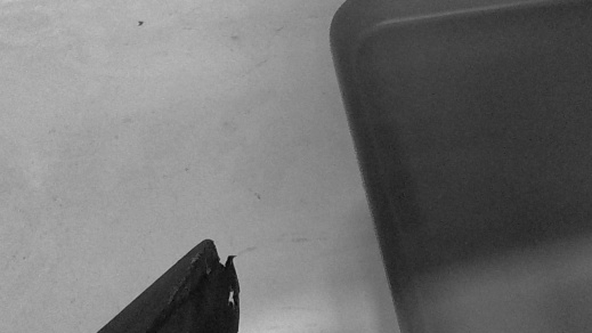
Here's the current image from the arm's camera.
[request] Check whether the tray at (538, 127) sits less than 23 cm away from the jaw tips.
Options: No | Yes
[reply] Yes
